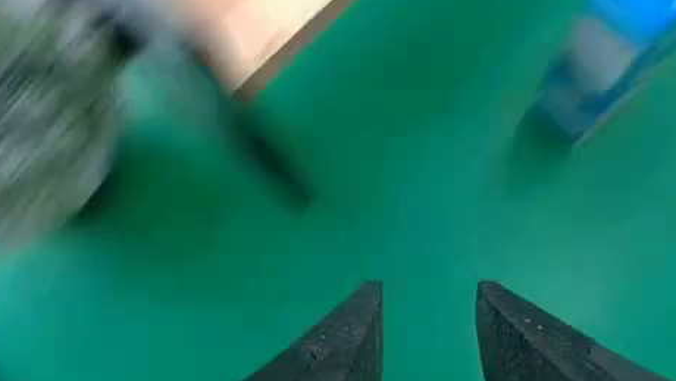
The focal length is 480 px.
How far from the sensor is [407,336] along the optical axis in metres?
0.29

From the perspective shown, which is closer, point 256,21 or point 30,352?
point 256,21

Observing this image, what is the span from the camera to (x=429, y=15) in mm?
364

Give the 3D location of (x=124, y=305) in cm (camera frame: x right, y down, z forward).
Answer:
(-13.9, 7.5, 32.2)

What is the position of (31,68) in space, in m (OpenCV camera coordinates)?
(-0.144, -0.057, 0.243)

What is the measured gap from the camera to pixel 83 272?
33.4 centimetres

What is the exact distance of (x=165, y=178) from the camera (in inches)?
13.72

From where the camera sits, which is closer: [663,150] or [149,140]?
[663,150]

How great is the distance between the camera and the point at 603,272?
28.5 centimetres

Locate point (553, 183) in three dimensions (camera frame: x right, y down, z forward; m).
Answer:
(0.145, -0.005, 0.309)

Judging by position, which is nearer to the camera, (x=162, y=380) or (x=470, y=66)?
(x=162, y=380)

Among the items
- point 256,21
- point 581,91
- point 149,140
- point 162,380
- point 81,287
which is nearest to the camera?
point 256,21

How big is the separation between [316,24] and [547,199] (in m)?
0.20

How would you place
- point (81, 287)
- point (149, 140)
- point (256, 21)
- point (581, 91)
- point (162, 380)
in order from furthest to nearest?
point (149, 140), point (81, 287), point (162, 380), point (581, 91), point (256, 21)

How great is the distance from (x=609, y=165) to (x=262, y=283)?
0.25m

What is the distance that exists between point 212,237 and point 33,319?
0.418 ft

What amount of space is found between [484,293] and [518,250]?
221mm

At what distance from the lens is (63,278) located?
0.34 m

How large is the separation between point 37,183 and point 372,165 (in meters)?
0.20

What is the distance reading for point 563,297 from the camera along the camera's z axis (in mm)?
284

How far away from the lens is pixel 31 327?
0.33 m

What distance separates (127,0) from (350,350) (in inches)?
7.98

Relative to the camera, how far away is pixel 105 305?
1.063ft
